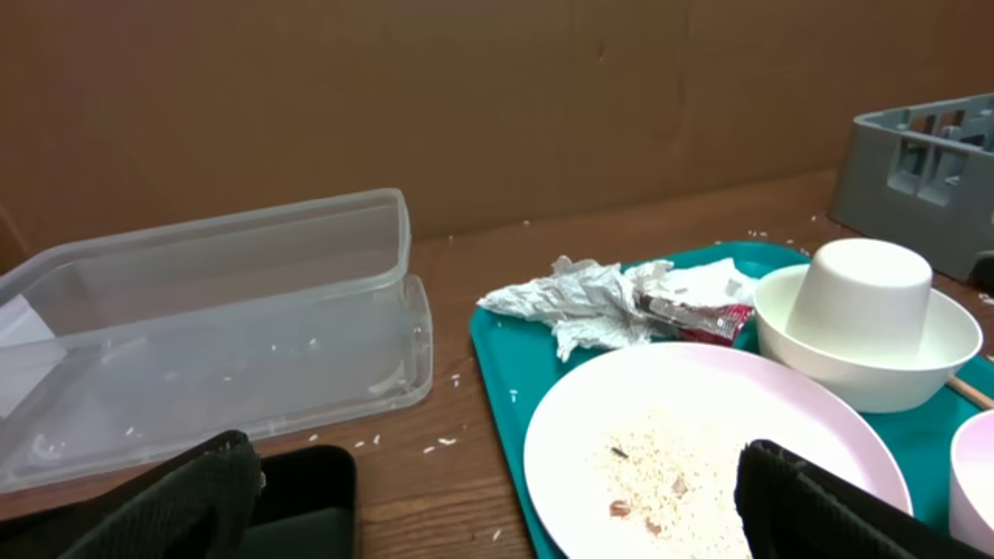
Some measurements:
1. Which sideways direction is away from the teal tray at 522,367 for the gripper, left or right?
left
2. As seen from the wrist camera, should the white plate at 695,378 be pushed left or right so that it lines up with the gripper?
left
